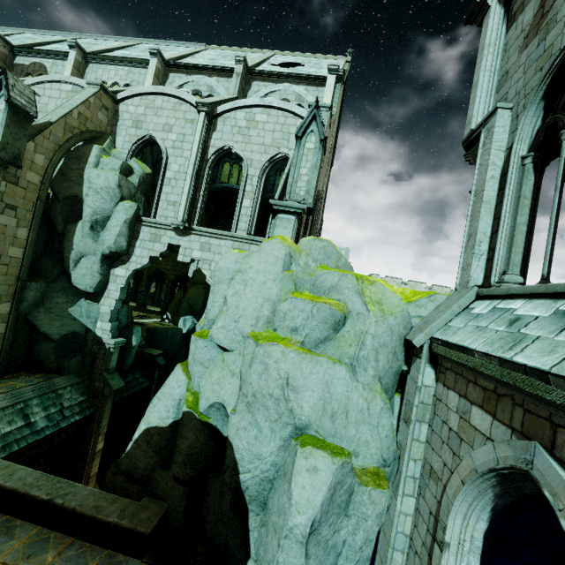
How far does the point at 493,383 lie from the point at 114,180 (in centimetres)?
1639

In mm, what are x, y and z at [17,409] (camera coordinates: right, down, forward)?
(-10608, 5066, 11297)

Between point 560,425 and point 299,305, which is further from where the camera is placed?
point 299,305

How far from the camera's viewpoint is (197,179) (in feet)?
47.7

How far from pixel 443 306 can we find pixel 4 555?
1109 centimetres

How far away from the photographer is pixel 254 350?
6629 mm

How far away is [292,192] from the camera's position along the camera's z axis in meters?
9.32

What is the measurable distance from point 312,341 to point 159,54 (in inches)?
866

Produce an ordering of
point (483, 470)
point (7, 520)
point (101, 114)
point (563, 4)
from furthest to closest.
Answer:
point (101, 114)
point (7, 520)
point (563, 4)
point (483, 470)

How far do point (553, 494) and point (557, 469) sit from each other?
264 millimetres

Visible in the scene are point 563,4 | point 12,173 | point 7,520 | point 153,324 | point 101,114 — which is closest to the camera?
point 563,4

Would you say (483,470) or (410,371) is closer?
(483,470)

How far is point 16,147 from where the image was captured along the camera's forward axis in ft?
37.1

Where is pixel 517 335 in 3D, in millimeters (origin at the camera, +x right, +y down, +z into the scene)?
(3383, 755, 4062)

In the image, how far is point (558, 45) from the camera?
5395 mm

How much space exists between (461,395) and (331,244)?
5.18 m

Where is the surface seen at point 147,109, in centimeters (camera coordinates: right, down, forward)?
(-738, -946, 1548)

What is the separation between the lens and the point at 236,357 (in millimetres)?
7859

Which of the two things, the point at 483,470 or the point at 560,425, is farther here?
the point at 483,470

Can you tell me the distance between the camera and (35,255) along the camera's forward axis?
43.9ft

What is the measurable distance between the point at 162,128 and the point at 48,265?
9.09 m

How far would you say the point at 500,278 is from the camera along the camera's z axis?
5.67 m

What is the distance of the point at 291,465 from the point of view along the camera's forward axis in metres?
5.42
